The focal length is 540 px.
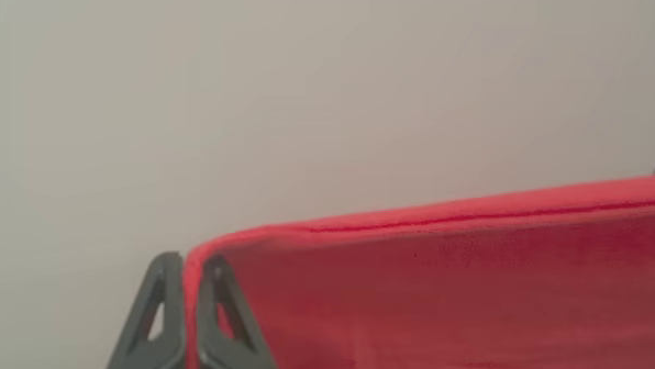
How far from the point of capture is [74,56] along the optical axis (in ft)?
0.782

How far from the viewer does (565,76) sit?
0.342m

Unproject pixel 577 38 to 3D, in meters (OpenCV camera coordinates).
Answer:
(0.131, -0.077, 0.332)

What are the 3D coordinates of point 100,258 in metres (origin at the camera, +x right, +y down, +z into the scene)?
(-0.129, 0.042, 0.291)

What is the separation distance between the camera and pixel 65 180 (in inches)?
10.35

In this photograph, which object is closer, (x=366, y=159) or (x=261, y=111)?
(x=261, y=111)

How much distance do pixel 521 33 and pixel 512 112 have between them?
1.78 inches

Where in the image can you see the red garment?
(485, 328)

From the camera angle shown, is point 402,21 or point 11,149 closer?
point 11,149

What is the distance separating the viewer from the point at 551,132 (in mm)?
358

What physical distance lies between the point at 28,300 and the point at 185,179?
0.121 m

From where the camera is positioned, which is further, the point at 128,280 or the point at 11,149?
the point at 128,280

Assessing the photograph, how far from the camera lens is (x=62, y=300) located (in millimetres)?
294

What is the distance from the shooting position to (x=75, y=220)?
27.5 centimetres

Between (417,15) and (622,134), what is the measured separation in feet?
0.569

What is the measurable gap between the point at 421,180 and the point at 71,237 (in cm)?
20.6

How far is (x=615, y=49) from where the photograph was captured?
0.346 meters

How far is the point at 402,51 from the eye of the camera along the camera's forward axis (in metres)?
0.299
